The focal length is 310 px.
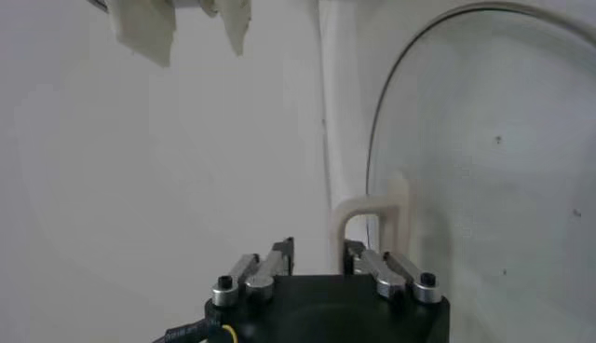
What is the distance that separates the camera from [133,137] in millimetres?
521

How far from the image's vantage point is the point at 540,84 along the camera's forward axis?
0.395 ft

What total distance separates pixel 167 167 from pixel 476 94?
0.498m

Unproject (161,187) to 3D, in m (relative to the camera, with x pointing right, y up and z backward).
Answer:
(-0.245, -0.023, -0.537)

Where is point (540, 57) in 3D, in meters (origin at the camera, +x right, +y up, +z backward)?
(0.095, 0.046, -0.120)

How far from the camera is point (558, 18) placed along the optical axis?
4.40 inches

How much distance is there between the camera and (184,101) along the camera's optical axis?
0.522m

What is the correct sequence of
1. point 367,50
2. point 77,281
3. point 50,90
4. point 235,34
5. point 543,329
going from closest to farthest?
1. point 543,329
2. point 235,34
3. point 367,50
4. point 50,90
5. point 77,281

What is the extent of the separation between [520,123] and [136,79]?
1.794ft

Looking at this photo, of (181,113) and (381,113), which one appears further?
(181,113)

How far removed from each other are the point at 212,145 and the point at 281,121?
0.420 ft

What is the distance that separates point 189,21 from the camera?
0.505m

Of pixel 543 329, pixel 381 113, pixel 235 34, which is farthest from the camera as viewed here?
pixel 381 113

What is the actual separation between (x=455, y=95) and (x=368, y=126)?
0.154m

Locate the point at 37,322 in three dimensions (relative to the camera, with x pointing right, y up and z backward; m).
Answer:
(-0.474, -0.267, -0.546)

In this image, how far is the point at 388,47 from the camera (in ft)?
0.844

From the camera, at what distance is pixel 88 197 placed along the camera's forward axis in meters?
0.527

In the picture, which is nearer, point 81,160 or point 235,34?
point 235,34

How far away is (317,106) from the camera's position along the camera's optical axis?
1.786 ft

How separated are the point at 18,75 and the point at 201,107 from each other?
0.289 meters

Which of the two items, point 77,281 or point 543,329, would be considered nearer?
point 543,329

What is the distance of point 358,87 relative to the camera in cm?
34.6

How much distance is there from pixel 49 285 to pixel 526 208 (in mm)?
706
